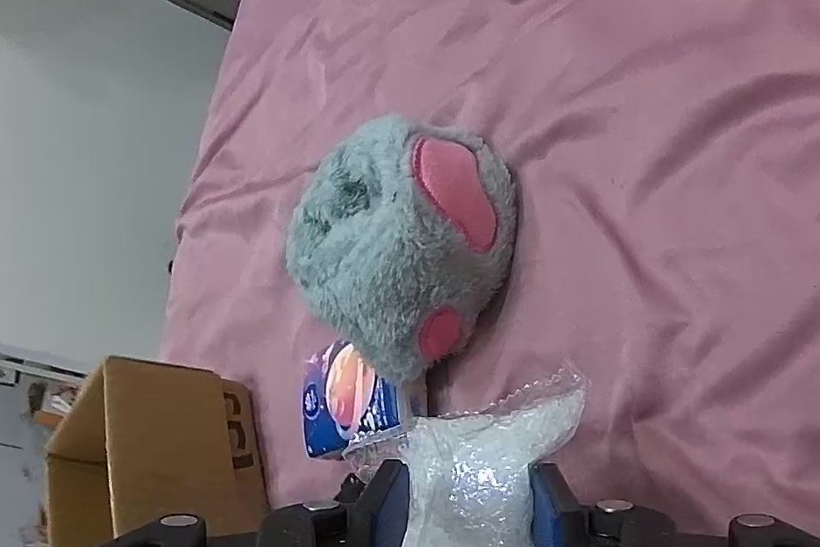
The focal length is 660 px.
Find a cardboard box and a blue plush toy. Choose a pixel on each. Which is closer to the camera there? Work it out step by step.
Cardboard box: pixel (153, 439), depth ≈ 30.1 cm
Blue plush toy: pixel (401, 237), depth ≈ 20.6 cm
Compare the depths: 20.6 < 30.1
Answer: blue plush toy
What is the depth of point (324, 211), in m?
0.24
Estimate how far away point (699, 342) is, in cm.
17.8
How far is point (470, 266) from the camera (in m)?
0.22
